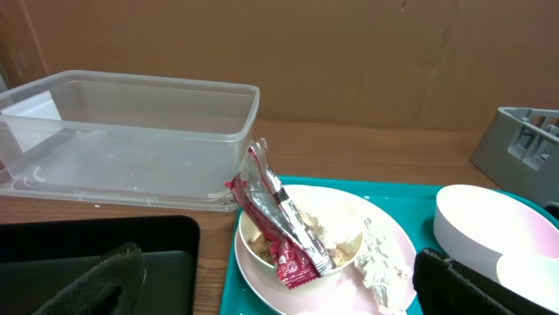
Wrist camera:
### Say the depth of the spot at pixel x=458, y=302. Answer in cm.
Roughly 7.3 cm from the viewpoint.

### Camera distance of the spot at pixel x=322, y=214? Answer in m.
Looks like 0.338 m.

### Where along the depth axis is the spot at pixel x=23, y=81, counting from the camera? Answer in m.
It's 0.566 m away.

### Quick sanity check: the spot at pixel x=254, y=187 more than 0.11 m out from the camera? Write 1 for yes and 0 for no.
1

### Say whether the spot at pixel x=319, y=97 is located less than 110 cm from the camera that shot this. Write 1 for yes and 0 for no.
1

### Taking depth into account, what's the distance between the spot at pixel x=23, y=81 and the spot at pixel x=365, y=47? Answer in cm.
It comes to 68.5 cm.

